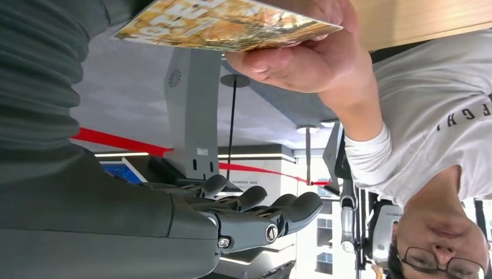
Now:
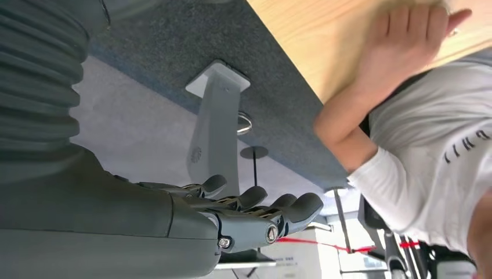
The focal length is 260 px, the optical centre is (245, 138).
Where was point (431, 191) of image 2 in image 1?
[403, 157]
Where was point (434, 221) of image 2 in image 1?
[394, 184]
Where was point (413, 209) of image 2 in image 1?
[382, 171]
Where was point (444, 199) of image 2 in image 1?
[413, 165]
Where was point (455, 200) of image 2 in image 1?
[422, 168]
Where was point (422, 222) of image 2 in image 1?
[384, 186]
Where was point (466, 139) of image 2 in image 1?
[451, 115]
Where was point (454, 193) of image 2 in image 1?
[423, 161]
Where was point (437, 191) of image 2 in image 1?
[409, 158]
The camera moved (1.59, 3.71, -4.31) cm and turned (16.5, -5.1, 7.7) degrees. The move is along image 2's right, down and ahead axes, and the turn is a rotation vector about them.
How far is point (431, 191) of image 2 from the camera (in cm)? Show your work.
In image 1: (403, 157)
Lens distortion: small
Corrected for the turn = (403, 157) rotated by (-16.5, 5.1, -7.7) degrees = (453, 213)
Parallax in x = 453 − 431 = 22 px
Pixels from centre = 453 − 245 = 208 px
Depth = (focal length × move right − pixels from centre × move ahead) ÷ parallax = (260 × 1.59 − 208 × (-4.31)) ÷ 22 = (413.4 − (-896.48)) ÷ 22 = 1309.88 ÷ 22 = 59.5 cm
